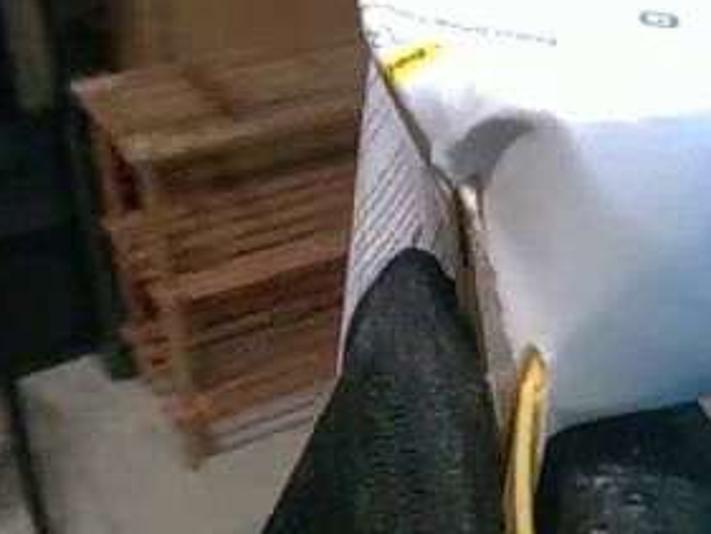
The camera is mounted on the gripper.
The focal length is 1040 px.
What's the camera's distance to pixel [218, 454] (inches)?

That's 52.3 in.

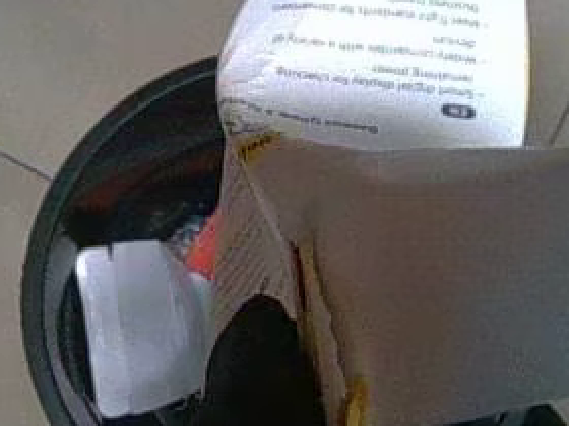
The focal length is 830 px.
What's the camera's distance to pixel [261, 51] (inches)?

That's 5.4 in.

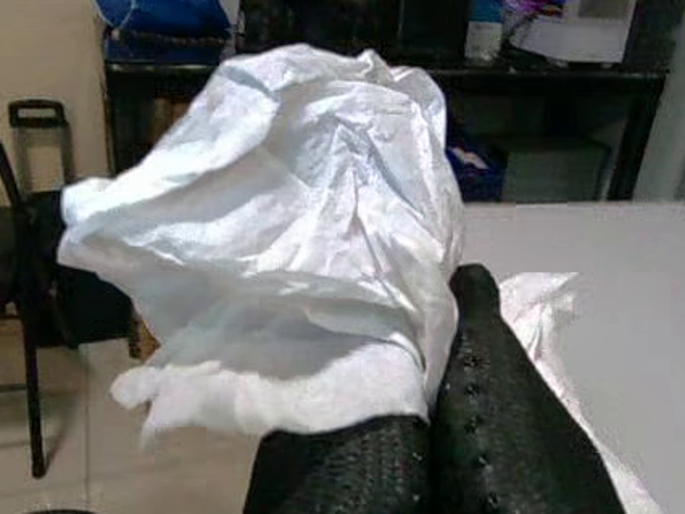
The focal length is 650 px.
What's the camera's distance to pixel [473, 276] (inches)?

That's 3.9 in.

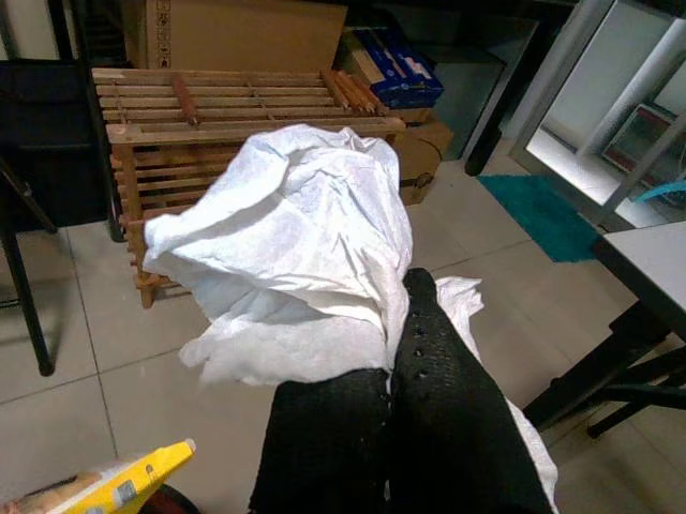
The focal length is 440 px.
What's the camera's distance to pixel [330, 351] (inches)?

That's 2.5 in.

